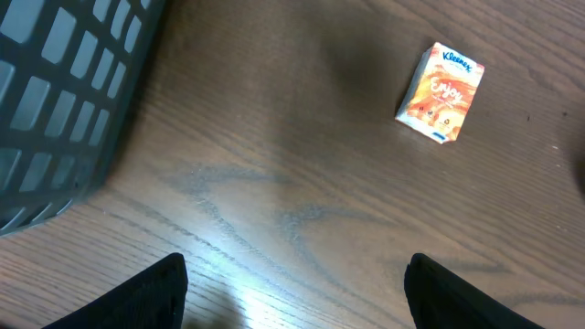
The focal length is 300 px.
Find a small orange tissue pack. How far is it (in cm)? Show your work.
Pixel: (435, 105)
Opposite edges: (423, 133), (458, 53)
Size in pixels = √((458 - 423)² + (133 - 53)²) = 87 px
Physical size ≈ 7.5 cm
Distance = focal length × physical size / size in pixels = 300 × 7.5 / 87 = 25.9 cm
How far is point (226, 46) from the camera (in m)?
0.271
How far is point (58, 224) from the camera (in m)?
0.249
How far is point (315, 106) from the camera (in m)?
0.272
